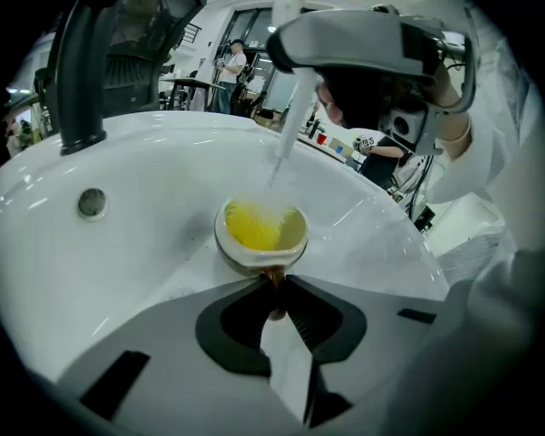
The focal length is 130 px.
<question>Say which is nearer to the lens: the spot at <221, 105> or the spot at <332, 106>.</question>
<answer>spot at <332, 106></answer>
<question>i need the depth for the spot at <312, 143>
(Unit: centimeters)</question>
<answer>87.1</answer>
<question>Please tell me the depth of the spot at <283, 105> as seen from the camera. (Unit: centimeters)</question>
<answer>295.0</answer>
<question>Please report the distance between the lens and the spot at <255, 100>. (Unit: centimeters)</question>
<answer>265.7</answer>
